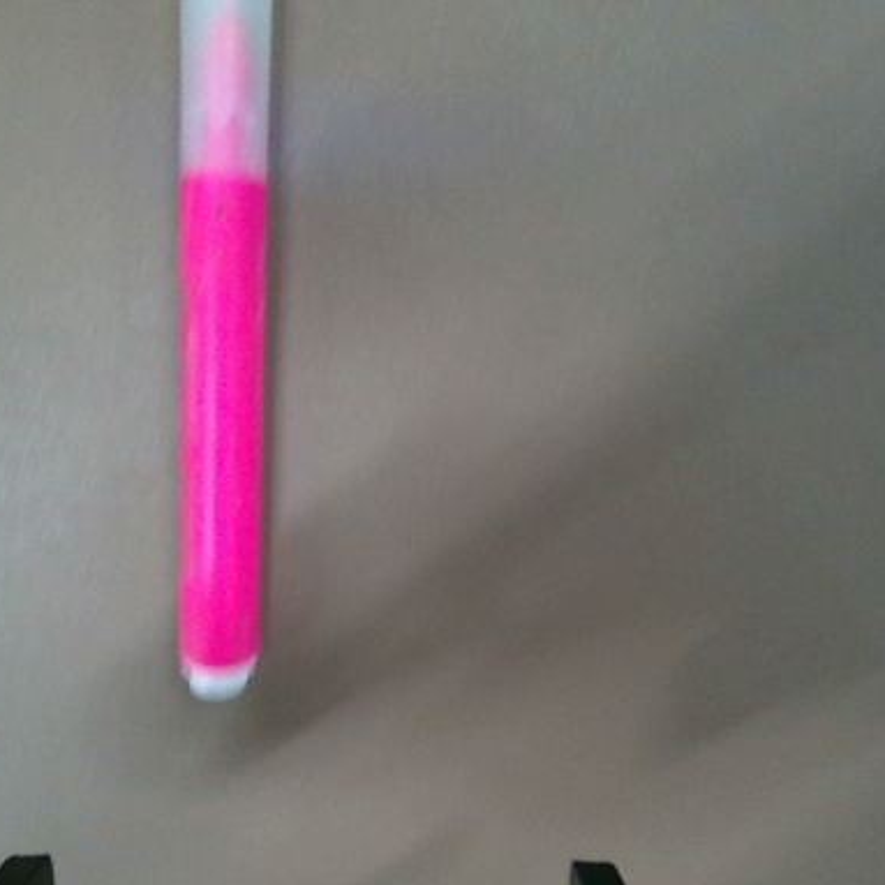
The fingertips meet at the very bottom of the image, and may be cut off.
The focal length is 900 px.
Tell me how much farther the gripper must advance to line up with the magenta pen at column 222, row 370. 1.4 cm
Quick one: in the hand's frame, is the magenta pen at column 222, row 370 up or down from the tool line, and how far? 9.4 cm up
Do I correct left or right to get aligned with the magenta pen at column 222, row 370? left
